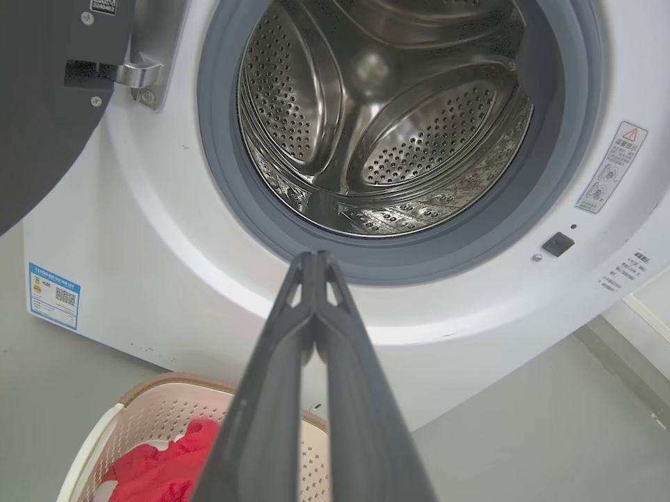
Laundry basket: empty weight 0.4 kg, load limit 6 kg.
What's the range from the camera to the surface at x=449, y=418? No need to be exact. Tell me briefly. The surface at x=449, y=418 sits about 0.77 metres away.
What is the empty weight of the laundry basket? 0.4 kg
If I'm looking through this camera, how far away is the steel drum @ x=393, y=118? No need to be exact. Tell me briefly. It's roughly 0.66 metres from the lens.
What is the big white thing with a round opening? It is a front-loading washing machine.
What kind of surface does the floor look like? A smooth, plain grey floor
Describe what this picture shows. A grey gripper points toward an open front-loading washing machine, with a basket holding red fabric on the floor beside it.
